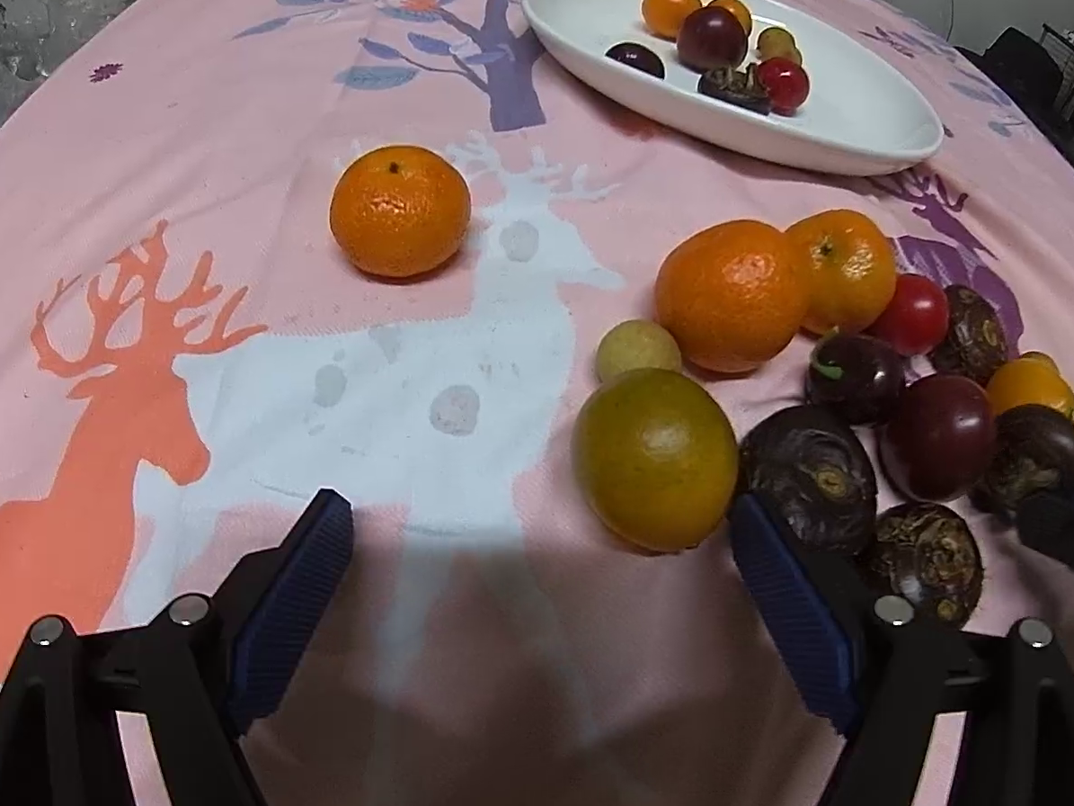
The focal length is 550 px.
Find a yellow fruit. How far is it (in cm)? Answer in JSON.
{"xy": [655, 449], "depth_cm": 10.7}
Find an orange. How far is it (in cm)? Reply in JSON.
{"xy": [401, 201], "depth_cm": 15.3}
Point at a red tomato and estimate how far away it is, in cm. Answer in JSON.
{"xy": [915, 318], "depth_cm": 15.3}
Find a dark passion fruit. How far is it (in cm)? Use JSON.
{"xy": [800, 457], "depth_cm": 12.0}
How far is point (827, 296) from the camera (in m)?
0.15
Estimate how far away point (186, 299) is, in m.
0.15
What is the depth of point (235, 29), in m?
0.28
